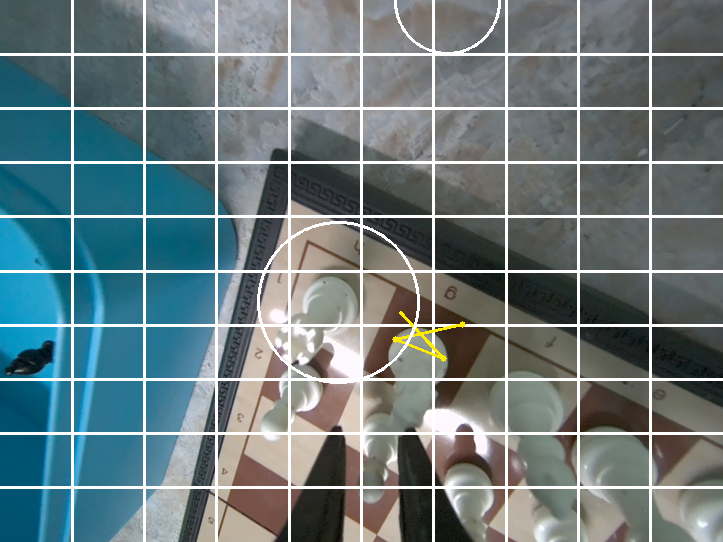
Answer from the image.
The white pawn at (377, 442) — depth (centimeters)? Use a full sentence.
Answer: Looking through the camera, the white pawn at (377, 442) is about 10.4 centimetres away.
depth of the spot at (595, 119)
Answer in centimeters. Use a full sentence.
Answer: The spot at (595, 119) has a depth from the camera of 8.4 centimetres.
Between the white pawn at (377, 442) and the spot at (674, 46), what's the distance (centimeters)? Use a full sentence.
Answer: In the real scene, the white pawn at (377, 442) and the spot at (674, 46) are separated by 13.5 centimetres, point to point.
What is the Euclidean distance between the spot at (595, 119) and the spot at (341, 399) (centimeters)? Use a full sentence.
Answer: distance from the spot at (595, 119) to the spot at (341, 399) is roughly 11.4 centimetres
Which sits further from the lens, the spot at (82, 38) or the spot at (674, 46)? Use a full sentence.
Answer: In terms of distance to the camera, between the spot at (674, 46) and the spot at (82, 38) the larger belongs to the spot at (82, 38).
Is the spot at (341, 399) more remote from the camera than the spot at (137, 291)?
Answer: yes
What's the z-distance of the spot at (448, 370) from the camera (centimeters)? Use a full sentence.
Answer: Measured from the camera, the spot at (448, 370) is 9.8 centimetres away.
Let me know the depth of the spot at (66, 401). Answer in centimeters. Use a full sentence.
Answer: The depth of the spot at (66, 401) is 8.5 centimetres.
